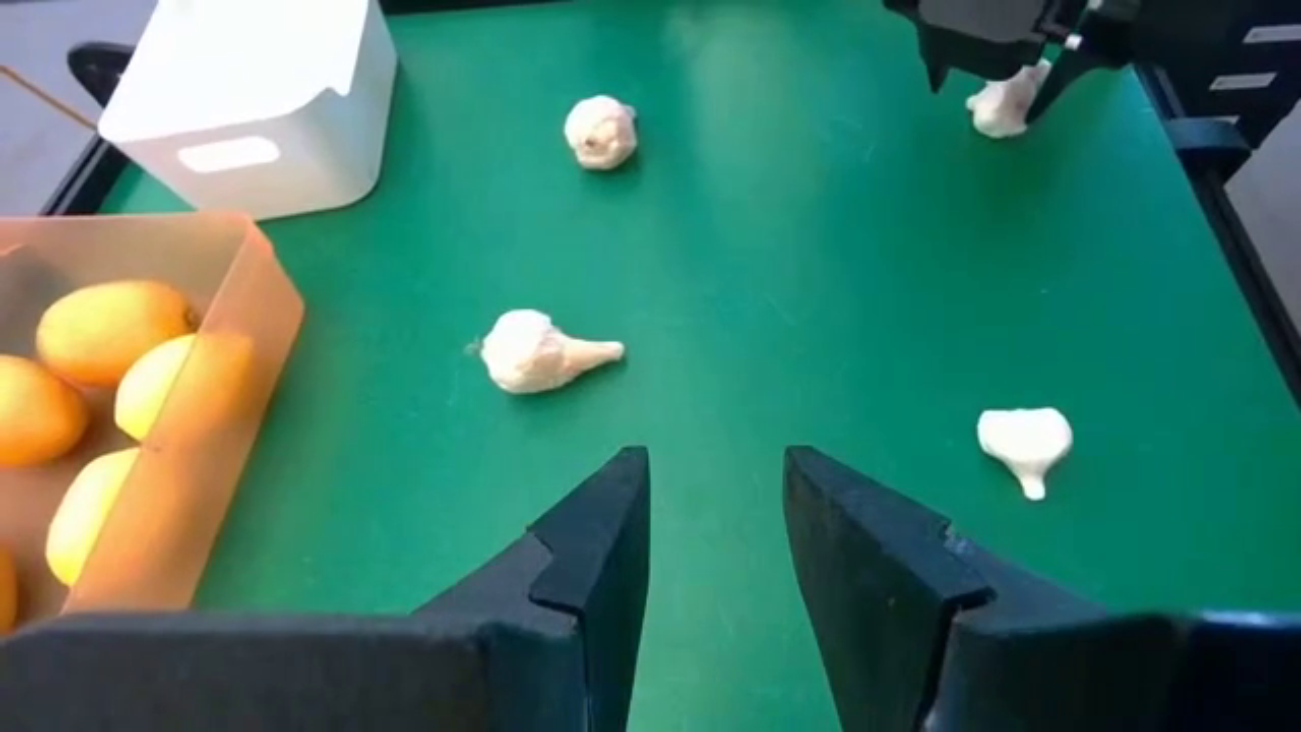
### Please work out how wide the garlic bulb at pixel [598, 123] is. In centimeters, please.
~4.4 cm.

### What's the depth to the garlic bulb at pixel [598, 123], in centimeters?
~40.6 cm.

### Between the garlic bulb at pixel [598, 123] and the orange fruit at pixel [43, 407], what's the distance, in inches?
~13.4 in.

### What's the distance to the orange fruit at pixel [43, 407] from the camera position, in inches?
~13.4 in.

